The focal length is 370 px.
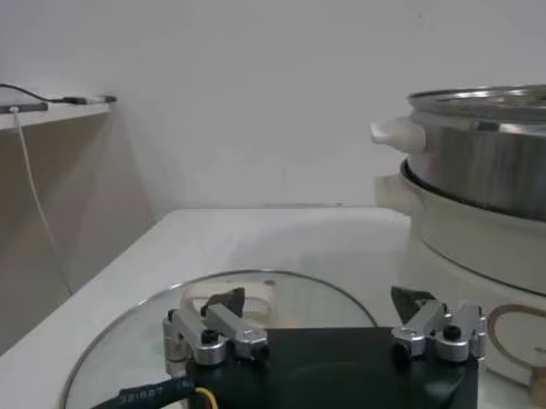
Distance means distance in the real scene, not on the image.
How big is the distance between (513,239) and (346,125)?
0.43 m

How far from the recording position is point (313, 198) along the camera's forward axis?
2.271 feet

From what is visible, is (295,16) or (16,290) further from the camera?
(16,290)

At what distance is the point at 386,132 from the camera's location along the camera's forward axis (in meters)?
0.32

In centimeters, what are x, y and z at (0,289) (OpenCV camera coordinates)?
(-62.3, 19.5, 87.9)

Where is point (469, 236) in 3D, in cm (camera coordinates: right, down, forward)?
(15.3, 2.5, 27.2)

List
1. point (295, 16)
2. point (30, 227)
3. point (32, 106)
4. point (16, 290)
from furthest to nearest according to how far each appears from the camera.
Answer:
point (16, 290) → point (30, 227) → point (295, 16) → point (32, 106)

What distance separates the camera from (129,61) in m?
0.67

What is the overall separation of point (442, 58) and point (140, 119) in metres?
0.54

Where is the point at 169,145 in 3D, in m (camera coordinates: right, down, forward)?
(-0.193, -0.112, 0.706)

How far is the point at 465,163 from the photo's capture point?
0.26 m

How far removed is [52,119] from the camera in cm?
55.7

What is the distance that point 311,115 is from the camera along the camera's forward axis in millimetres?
643

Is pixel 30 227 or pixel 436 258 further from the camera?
pixel 30 227

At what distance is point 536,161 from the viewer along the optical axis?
0.715ft

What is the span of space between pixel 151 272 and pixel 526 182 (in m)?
0.44

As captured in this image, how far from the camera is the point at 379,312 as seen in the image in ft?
1.25

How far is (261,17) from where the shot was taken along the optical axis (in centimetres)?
60.5

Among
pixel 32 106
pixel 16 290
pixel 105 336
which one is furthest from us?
pixel 16 290

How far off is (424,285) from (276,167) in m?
0.40

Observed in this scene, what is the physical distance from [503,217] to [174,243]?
0.47 metres

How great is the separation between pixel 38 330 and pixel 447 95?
1.721 feet

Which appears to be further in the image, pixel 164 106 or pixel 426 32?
pixel 164 106
